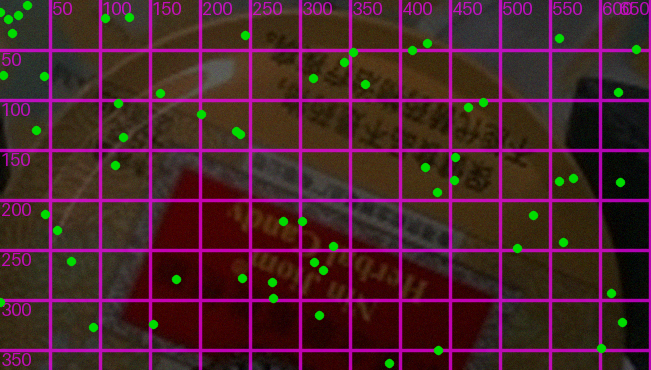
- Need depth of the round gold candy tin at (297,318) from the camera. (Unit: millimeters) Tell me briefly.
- The round gold candy tin at (297,318) sits about 75 millimeters away.
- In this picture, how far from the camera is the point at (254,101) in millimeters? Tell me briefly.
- Close to 76 millimeters.
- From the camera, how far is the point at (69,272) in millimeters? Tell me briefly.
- 73 millimeters, roughly.
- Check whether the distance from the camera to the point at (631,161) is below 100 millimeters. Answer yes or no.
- Yes
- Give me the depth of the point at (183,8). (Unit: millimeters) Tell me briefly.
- 240 millimeters, roughly.
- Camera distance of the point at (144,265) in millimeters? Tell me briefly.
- Roughly 74 millimeters from the viewpoint.
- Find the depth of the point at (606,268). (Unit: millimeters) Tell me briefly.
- Maybe 79 millimeters.
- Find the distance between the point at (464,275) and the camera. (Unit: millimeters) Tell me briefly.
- The depth is 77 millimeters.
